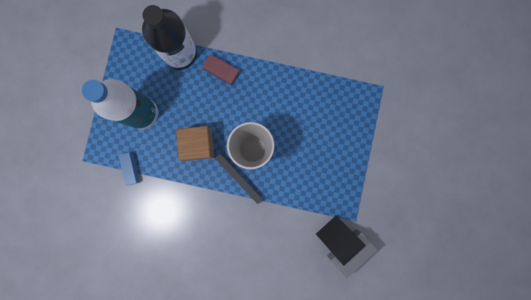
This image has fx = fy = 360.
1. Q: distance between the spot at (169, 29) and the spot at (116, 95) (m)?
0.131 m
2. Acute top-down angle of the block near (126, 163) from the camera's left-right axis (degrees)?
76°
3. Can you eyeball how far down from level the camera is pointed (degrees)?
87°
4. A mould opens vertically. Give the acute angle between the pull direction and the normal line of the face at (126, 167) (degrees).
0°
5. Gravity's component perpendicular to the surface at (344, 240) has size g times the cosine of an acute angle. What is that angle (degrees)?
46°
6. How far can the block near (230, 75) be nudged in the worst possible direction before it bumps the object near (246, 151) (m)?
0.101 m
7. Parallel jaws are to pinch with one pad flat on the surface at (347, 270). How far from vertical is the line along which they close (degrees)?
0°
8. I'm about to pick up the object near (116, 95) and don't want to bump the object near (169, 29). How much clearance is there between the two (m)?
0.073 m
